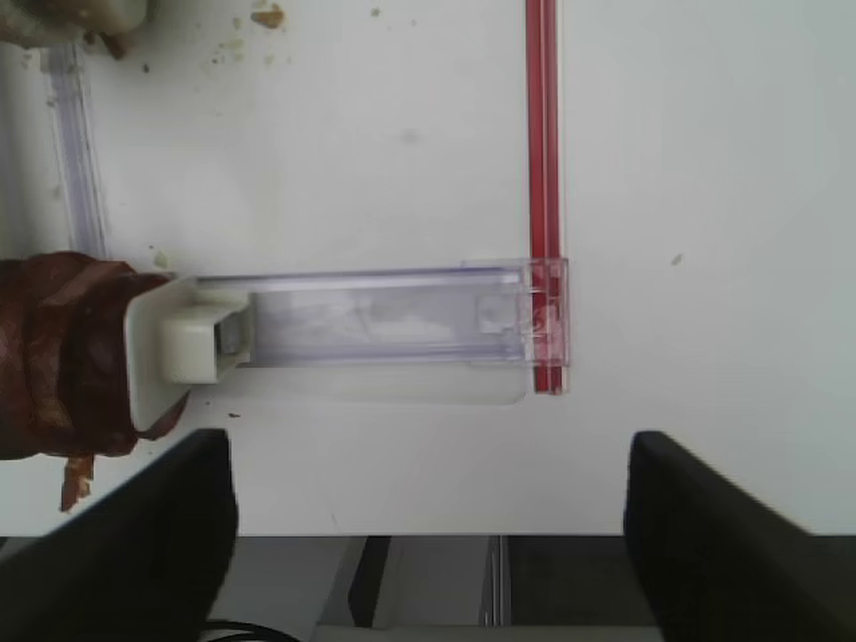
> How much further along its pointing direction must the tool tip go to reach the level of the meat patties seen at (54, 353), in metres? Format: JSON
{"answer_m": 0.061}
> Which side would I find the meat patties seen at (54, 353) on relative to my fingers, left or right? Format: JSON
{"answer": "left"}
